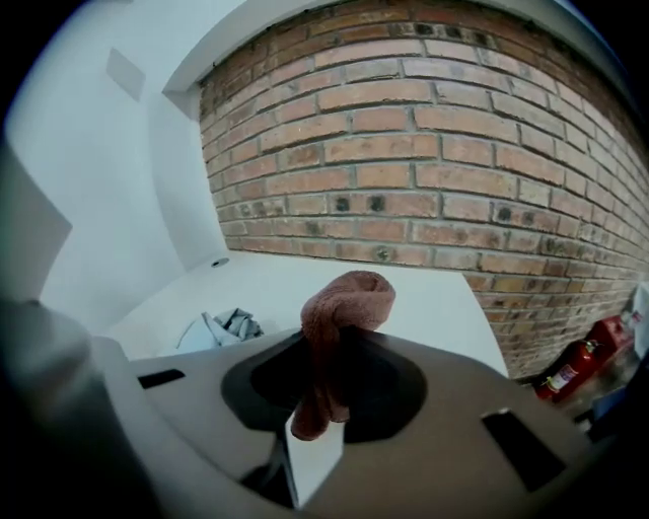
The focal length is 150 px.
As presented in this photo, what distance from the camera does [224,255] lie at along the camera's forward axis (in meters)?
0.546

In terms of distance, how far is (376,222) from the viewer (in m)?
0.337

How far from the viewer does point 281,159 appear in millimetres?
349

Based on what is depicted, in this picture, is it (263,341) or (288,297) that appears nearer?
(263,341)

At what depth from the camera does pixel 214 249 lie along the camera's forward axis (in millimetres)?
559

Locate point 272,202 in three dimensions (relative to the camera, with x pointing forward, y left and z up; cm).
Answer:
(41.5, 15.1, 15.5)

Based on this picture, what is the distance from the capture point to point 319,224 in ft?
1.288

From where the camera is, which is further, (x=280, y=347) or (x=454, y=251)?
(x=454, y=251)

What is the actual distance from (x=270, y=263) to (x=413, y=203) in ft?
1.354

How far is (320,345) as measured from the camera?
0.092 metres

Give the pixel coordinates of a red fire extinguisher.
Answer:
(570, 370)

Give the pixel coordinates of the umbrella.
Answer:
[218, 329]

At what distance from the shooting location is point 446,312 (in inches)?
8.75

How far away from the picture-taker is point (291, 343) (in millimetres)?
82

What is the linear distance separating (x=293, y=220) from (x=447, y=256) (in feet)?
1.332

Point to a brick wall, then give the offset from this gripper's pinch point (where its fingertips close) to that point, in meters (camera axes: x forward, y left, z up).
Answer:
(437, 162), offset (0.129, -0.232, 0.239)

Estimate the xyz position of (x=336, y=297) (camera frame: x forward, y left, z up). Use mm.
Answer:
(99, -8, -28)

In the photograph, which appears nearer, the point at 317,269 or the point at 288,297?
the point at 288,297

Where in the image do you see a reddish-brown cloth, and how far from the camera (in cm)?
[341,325], 9.7 cm

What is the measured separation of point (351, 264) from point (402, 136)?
317 millimetres

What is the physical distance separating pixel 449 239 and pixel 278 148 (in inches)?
18.52
